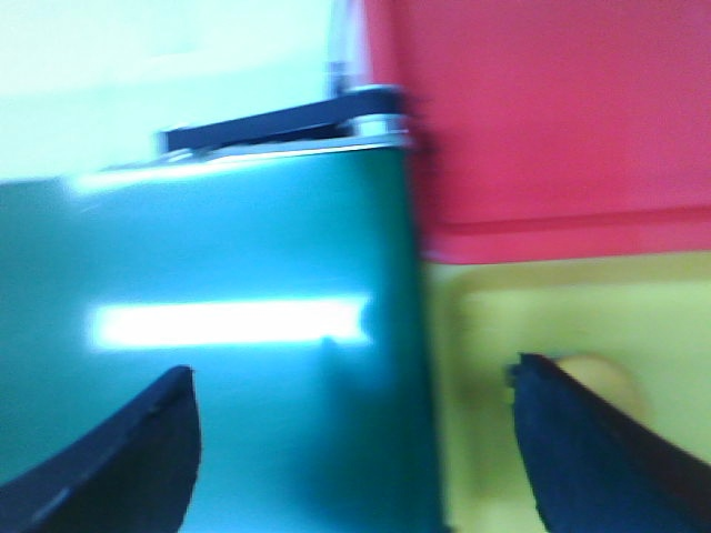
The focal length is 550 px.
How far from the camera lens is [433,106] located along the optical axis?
0.291 metres

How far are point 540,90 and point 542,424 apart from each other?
0.749 feet

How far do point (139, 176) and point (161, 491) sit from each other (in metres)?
0.159

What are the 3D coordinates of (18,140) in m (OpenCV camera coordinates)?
(-0.189, -0.064, 0.313)

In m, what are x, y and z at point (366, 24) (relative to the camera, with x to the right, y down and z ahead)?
(0.007, -0.113, 0.271)

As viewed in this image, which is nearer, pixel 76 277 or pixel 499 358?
pixel 76 277

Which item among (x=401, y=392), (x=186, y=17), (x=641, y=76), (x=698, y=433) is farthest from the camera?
(x=186, y=17)

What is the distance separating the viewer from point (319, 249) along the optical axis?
21.6 centimetres

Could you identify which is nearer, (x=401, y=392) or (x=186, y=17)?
(x=401, y=392)

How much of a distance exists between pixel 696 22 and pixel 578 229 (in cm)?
13.8

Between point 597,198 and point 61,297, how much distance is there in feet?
0.823

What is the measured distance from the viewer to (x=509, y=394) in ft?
0.889

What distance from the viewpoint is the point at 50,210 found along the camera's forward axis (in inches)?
8.95

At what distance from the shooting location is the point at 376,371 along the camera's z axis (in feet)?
0.686

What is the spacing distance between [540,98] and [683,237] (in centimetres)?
9.9

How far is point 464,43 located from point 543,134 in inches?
2.55

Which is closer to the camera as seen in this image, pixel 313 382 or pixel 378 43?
pixel 313 382

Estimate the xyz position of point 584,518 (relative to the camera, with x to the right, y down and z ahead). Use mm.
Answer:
(37, 42, 88)

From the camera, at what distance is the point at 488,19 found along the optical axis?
295 mm

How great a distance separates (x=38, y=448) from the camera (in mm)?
218

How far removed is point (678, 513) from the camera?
0.206ft

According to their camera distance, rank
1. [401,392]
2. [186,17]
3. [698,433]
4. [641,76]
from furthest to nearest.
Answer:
[186,17]
[641,76]
[698,433]
[401,392]

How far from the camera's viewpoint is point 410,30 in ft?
0.975
